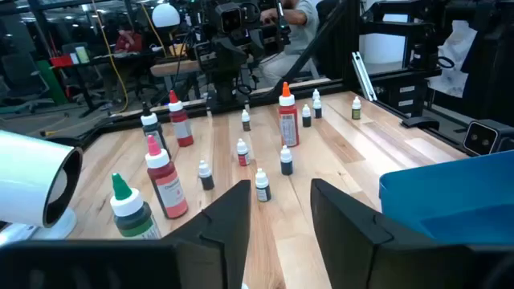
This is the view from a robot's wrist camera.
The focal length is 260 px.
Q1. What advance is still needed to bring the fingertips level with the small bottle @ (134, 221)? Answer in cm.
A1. 11.3

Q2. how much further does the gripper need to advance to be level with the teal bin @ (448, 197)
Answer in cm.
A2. 15.8

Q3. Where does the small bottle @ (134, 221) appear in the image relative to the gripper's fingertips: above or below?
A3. below

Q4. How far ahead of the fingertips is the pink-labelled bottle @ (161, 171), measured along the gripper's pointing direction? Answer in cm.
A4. 19.8

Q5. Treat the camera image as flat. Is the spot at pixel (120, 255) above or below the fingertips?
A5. below

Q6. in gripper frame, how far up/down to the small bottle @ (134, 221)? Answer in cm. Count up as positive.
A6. -9.7

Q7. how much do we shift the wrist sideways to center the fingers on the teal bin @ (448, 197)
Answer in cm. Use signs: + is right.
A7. +20.3

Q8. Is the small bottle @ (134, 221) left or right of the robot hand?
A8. left

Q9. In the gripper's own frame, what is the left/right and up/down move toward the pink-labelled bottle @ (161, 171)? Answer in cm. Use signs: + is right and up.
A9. [-13.3, -8.4]

